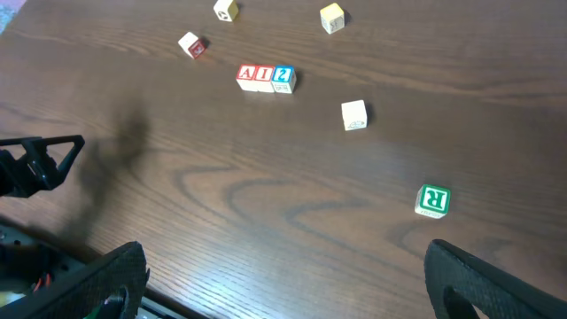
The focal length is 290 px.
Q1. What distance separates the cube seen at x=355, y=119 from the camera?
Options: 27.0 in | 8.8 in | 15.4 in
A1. 15.4 in

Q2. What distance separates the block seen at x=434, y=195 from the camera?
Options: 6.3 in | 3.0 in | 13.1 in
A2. 13.1 in

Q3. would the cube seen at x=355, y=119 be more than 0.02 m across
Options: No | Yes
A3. Yes

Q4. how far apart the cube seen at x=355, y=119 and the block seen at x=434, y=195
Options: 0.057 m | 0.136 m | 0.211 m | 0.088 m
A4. 0.136 m

